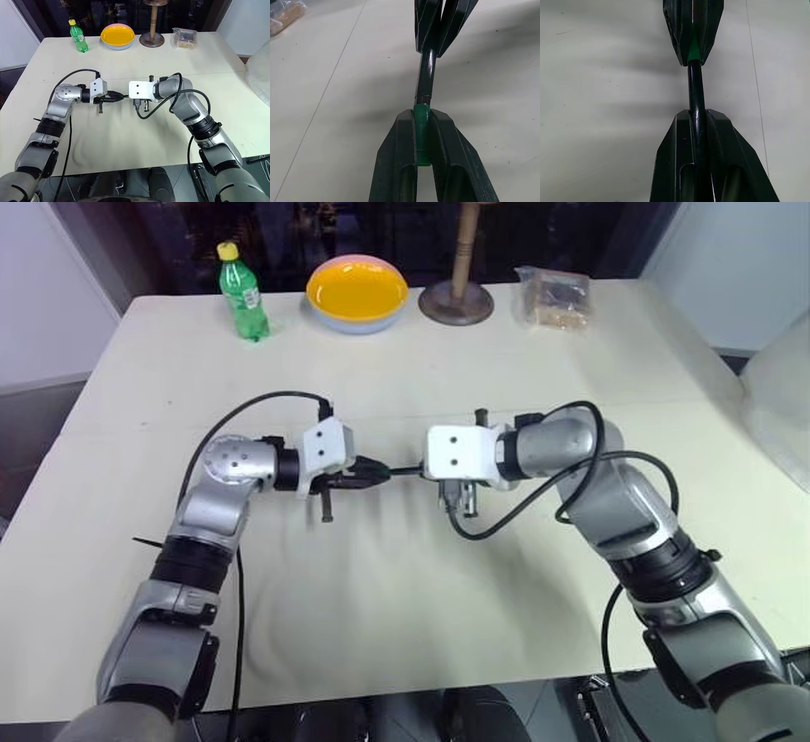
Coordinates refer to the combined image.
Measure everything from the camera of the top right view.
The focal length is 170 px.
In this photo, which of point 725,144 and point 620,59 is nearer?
point 725,144

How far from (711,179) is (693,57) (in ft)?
0.22

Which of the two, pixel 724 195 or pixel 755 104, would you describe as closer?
pixel 724 195

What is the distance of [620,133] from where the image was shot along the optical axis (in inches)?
6.40

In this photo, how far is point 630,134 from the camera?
16.6cm

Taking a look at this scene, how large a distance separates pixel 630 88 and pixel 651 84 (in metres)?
0.02

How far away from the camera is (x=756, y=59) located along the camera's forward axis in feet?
0.91

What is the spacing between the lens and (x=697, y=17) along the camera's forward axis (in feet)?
0.30

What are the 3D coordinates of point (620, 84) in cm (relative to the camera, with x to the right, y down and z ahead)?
(-5.4, -1.8, 17.4)

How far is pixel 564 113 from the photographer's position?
0.15 m

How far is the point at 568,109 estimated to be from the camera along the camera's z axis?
0.15 meters

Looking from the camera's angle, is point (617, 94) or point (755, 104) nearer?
point (617, 94)

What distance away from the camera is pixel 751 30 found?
28.6 cm

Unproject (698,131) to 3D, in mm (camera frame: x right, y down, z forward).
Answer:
(13, 15, 83)

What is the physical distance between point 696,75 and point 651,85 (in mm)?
95

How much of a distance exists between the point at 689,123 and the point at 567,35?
15.9cm

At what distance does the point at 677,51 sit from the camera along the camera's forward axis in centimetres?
10.3
